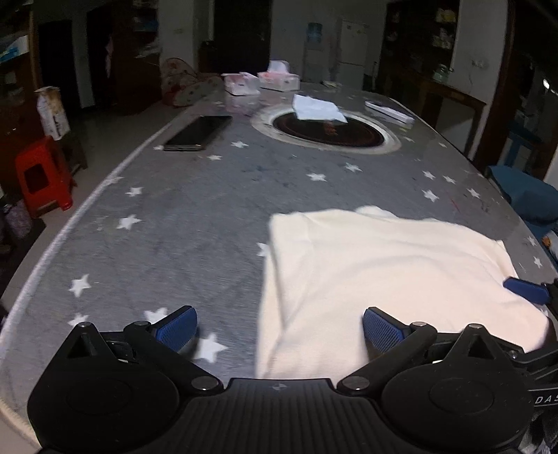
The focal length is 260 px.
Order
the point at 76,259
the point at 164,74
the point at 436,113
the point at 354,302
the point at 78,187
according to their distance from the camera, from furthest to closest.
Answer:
the point at 164,74
the point at 436,113
the point at 78,187
the point at 76,259
the point at 354,302

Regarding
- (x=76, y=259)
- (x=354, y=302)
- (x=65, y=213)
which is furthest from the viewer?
(x=65, y=213)

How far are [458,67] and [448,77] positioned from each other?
19.4 cm

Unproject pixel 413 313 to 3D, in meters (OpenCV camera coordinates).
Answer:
(0.092, 0.047, 0.159)

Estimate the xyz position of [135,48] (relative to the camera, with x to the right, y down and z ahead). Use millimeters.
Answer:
(-2005, -2720, 2354)

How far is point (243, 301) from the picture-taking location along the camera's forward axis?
7.43 inches

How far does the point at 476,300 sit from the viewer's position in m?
0.169

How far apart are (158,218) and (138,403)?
23.6cm

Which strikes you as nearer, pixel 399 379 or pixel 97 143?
pixel 399 379

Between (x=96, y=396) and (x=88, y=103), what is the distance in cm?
512.2

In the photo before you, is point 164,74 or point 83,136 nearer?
point 83,136

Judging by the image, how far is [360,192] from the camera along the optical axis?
307mm

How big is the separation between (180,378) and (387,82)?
300.4cm

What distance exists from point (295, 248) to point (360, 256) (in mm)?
51

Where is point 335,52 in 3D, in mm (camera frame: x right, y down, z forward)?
(951, -3313, 3487)

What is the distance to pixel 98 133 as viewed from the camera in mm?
2409

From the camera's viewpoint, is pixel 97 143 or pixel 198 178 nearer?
pixel 198 178

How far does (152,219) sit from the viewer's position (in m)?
0.250

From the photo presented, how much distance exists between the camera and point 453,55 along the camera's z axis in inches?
71.66

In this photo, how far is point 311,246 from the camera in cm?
20.1

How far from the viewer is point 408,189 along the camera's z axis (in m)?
0.327

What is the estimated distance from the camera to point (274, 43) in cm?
356.4

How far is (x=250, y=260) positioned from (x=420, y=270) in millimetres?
142
